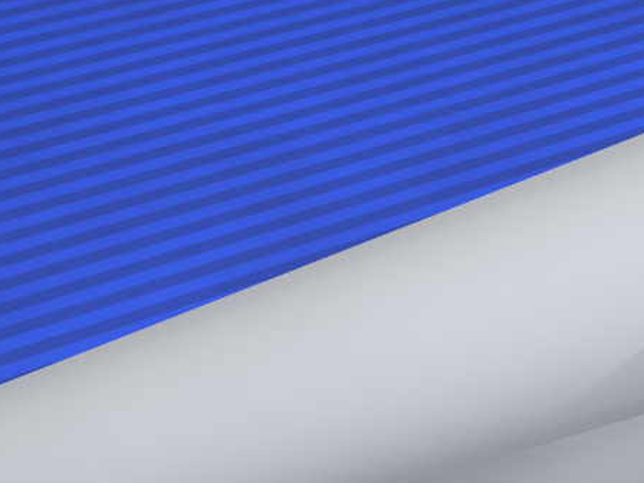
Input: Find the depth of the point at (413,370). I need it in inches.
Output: 9.2 inches
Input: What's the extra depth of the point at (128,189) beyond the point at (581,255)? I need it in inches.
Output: 14.1 inches
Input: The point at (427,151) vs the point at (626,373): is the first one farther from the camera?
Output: Yep
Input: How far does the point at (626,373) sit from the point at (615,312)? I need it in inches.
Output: 0.5 inches
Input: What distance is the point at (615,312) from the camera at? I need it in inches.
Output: 8.7 inches
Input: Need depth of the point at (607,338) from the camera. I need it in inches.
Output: 8.8 inches
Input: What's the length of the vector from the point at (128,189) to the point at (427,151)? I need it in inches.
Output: 6.1 inches
